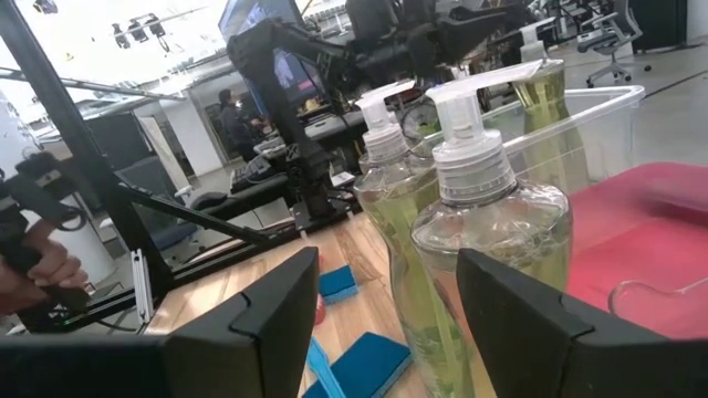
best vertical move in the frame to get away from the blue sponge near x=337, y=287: up
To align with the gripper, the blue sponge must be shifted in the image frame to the right.
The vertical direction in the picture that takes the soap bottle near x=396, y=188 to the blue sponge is down.
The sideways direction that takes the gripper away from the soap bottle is left.
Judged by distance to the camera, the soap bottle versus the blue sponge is closer.
